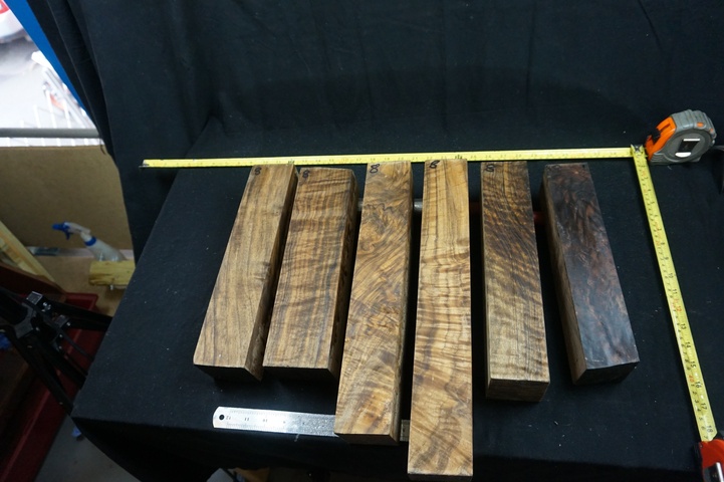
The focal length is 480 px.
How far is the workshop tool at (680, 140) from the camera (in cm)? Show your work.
Edges: (646, 138), (715, 138)
Actual span parallel to the image plane ≈ 10.8 cm
Span in pixels = 715 - 646 = 69 px
Distance = focal length × actual span / span in pixels = 480 × 10.8 / 69 = 75.1 cm
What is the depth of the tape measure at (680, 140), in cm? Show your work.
Edges: (646, 138), (715, 138)
Actual span parallel to the image plane ≈ 10.8 cm
Span in pixels = 715 - 646 = 69 px
Distance = focal length × actual span / span in pixels = 480 × 10.8 / 69 = 75.1 cm
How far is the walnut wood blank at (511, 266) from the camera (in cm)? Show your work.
Edges: (511, 161), (518, 400)
Actual span parallel to the image plane ≈ 32.3 cm
Span in pixels = √((518 - 511)² + (400 - 161)²) = 239 px
Distance = focal length × actual span / span in pixels = 480 × 32.3 / 239 = 64.9 cm
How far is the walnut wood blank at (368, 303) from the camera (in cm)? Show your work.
Edges: (384, 162), (366, 443)
Actual span parallel to the image plane ≈ 38.7 cm
Span in pixels = √((384 - 366)² + (443 - 162)²) = 282 px
Distance = focal length × actual span / span in pixels = 480 × 38.7 / 282 = 65.9 cm
